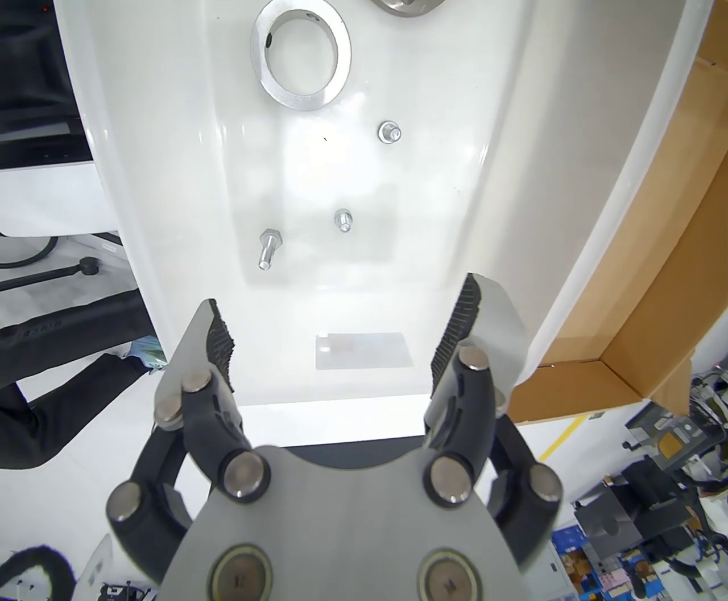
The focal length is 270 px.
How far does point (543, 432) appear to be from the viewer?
2045 mm

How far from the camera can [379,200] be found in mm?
191

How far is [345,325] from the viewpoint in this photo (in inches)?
9.93

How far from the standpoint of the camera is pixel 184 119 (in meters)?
0.152

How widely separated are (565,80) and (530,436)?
266.9 cm

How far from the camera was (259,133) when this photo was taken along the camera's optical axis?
16.1cm

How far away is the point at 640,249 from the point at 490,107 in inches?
8.66

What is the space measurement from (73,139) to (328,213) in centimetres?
62.2

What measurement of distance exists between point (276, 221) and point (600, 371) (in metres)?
0.408

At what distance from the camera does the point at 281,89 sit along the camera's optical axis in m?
0.141

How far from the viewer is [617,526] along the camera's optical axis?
2851 millimetres

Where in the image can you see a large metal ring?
(300,54)

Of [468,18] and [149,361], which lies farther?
[149,361]

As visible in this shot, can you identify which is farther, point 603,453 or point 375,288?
point 603,453

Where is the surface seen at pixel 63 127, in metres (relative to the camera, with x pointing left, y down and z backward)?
(0.541, -0.315, -0.484)

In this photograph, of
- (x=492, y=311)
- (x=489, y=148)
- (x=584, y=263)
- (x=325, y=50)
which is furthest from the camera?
(x=489, y=148)

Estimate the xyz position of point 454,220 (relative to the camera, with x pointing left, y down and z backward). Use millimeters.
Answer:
(-81, -54, -205)

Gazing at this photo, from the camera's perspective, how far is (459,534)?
49 mm
